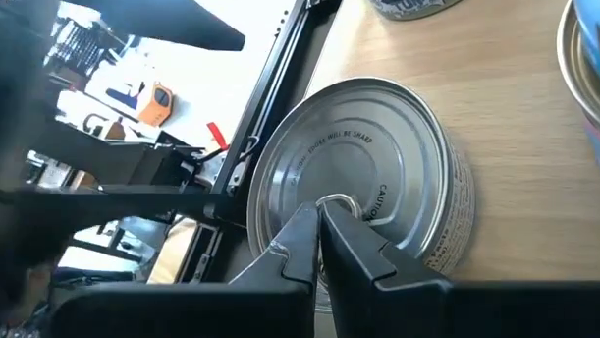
the spot at (46, 213) camera distance: 0.11 m
the spot at (311, 254) camera range: 0.07 m
the spot at (30, 38) distance from viewpoint: 0.12 m
